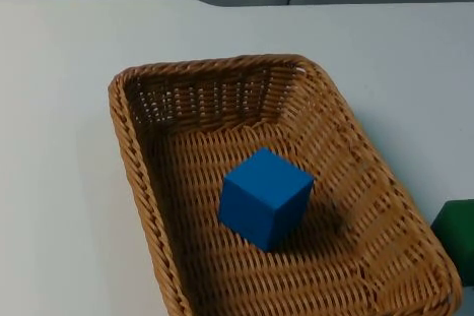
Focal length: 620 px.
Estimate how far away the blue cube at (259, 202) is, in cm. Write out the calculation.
True size ≈ 6.9 cm
Edge pixels: (240, 235), (286, 159)
Apparent size = √((286 - 240)² + (235 - 159)²) = 89 px
Depth = focal length · true size / apparent size = 620 · 6.9 / 89 = 48.1 cm
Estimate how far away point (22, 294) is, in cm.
47.5
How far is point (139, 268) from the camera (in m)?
0.496
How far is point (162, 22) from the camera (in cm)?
72.3
